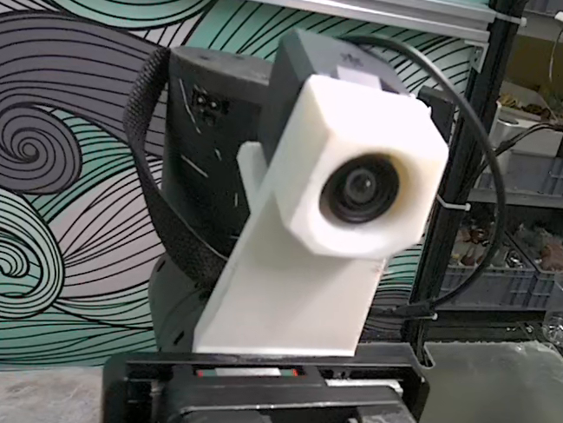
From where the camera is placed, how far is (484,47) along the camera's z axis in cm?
67.0

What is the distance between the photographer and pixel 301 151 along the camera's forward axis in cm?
13.5

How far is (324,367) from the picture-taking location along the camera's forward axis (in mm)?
176

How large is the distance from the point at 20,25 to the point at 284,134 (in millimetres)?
547

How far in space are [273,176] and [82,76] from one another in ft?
1.808

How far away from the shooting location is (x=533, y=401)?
73.6 cm

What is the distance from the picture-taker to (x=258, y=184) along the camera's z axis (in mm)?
164

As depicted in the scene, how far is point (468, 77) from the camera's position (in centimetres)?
69.5

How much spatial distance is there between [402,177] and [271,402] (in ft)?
0.215

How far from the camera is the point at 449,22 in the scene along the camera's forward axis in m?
0.653

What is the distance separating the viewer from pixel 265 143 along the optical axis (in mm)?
163

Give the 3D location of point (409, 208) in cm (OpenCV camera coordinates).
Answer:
(3.1, 0.0, 14.0)

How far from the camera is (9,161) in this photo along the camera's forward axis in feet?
2.210

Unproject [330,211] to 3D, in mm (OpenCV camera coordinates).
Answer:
(12, 1, 139)

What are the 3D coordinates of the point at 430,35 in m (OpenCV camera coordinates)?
(0.168, -0.175, 0.666)

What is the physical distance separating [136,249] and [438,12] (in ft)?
1.390
